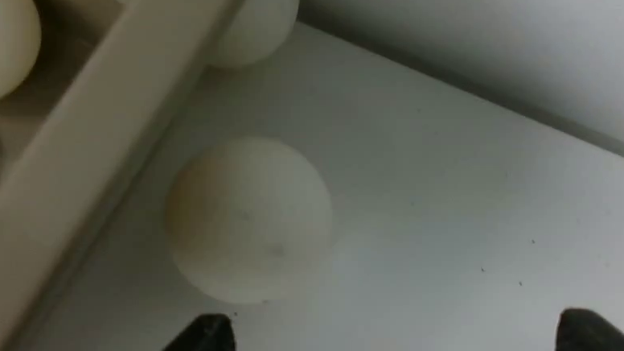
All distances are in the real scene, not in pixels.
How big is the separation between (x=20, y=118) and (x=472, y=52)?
128 millimetres

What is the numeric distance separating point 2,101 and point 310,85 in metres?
0.086

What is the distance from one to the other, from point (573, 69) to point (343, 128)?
6.6cm

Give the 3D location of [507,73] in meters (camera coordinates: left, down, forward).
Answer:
(-0.057, -0.030, 0.209)

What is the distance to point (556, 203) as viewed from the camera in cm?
20.0

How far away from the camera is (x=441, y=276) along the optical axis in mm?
194

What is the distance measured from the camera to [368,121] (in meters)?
0.210

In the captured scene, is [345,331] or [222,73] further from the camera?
[222,73]

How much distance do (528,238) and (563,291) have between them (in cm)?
1.7

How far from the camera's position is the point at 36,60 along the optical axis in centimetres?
21.5

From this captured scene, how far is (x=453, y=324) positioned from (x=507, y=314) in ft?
0.048

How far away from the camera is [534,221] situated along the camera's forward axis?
0.199 m

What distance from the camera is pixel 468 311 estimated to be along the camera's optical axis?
0.627 ft

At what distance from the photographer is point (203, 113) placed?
0.212 metres

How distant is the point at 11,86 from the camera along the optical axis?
0.657 ft

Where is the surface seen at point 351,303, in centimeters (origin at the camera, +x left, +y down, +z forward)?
(-1.1, 3.4, 19.3)

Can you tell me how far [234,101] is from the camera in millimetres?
213

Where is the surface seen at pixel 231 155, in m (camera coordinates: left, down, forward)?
(0.019, -0.005, 0.171)

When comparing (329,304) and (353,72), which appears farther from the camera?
(353,72)

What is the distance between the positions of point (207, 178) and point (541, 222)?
0.093m
